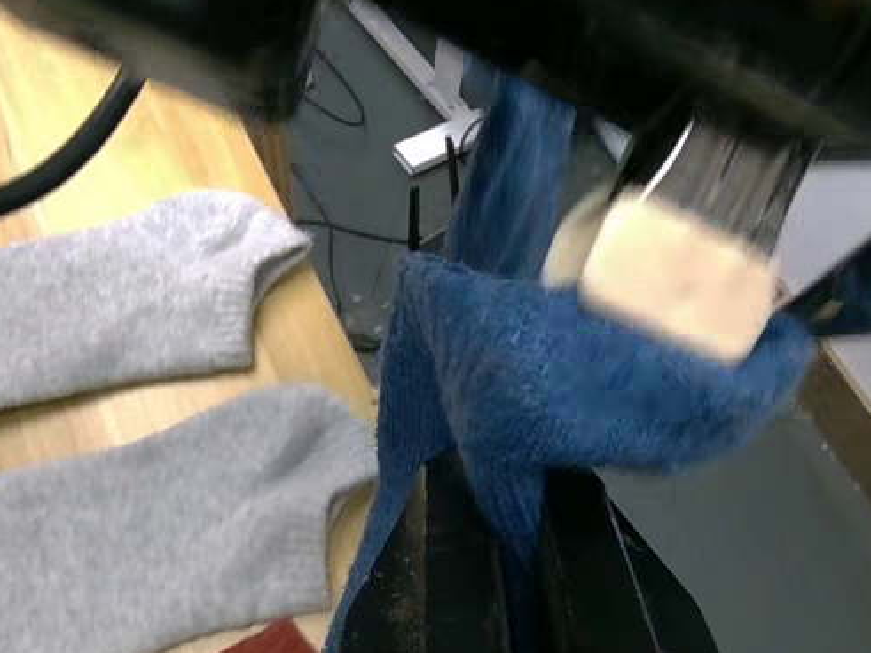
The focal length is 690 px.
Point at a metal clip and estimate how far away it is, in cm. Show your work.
Pixel: (687, 229)
Edge pixels: (644, 329), (713, 123)
Span in pixels = sqrt((713 - 644)^2 + (329 - 123)^2) = 217 px
True span: about 2.2 cm
Distance from the camera = focal length * true span / span in pixels = 690 * 2.2 / 217 = 7.0 cm
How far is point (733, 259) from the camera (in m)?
0.07
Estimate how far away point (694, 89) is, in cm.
6.8
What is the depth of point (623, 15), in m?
0.06
